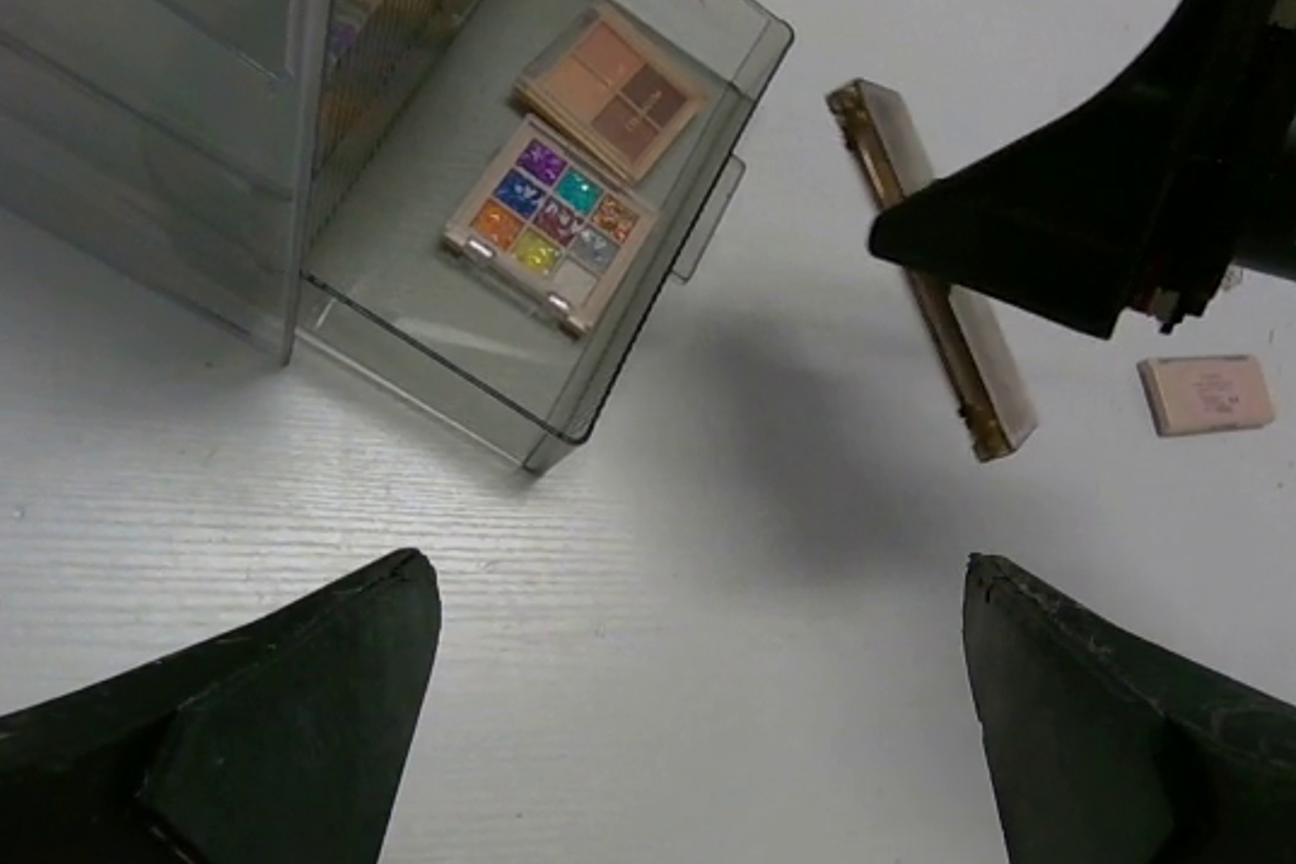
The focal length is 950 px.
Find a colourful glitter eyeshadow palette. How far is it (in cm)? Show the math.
Position in the image: (541, 223)
Edge pixels: (483, 179), (620, 282)
Apparent size = sqrt((620 - 483)^2 + (282 - 179)^2) = 171 px
Actual size ≈ 7.1 cm
Distance from the camera = focal length * actual size / apparent size = 950 * 7.1 / 171 = 39.4 cm
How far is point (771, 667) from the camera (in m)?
0.405
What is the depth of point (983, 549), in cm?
47.4
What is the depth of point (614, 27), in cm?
44.4
